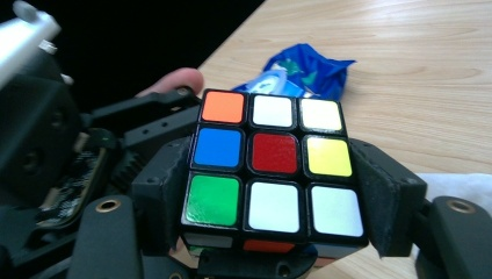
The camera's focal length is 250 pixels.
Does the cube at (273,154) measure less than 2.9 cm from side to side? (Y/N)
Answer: N
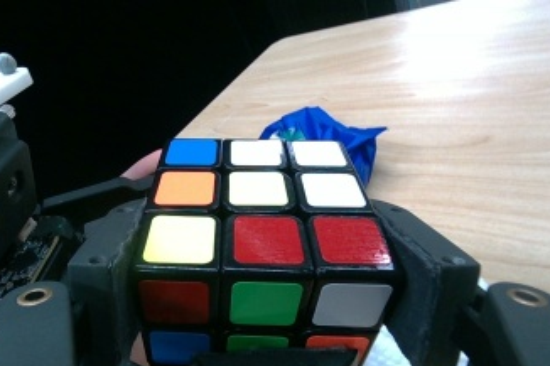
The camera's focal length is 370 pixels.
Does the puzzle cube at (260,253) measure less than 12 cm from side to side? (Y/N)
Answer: Y
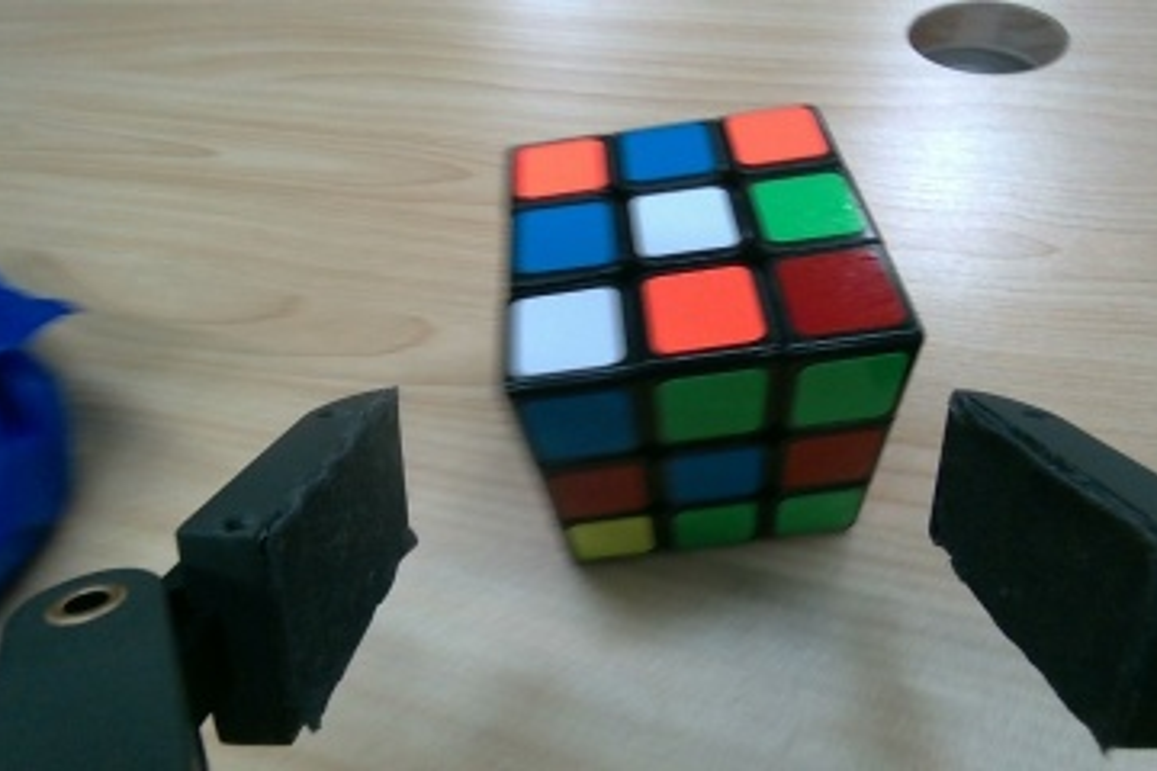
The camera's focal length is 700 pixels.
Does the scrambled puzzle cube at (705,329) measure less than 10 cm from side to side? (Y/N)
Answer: Y
